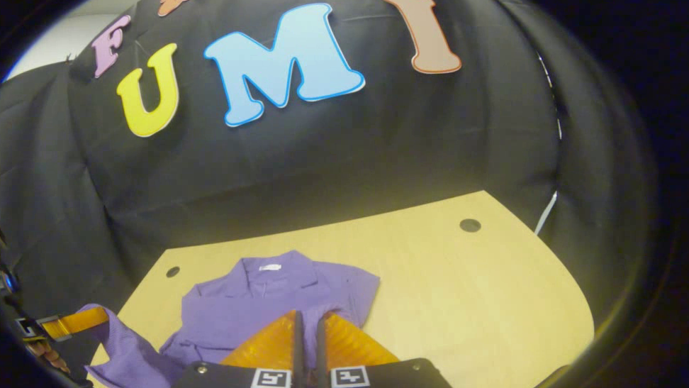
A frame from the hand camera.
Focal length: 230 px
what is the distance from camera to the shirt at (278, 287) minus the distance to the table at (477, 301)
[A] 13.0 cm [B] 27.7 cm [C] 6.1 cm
A
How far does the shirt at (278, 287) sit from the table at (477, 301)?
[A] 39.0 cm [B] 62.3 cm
A
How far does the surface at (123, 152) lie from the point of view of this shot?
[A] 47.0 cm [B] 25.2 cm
A
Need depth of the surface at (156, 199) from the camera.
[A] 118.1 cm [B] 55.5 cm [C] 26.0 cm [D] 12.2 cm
B
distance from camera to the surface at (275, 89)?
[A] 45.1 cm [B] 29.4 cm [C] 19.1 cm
A
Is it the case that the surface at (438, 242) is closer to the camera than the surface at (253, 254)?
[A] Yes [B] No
A
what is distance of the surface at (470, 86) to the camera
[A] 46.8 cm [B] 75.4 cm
A
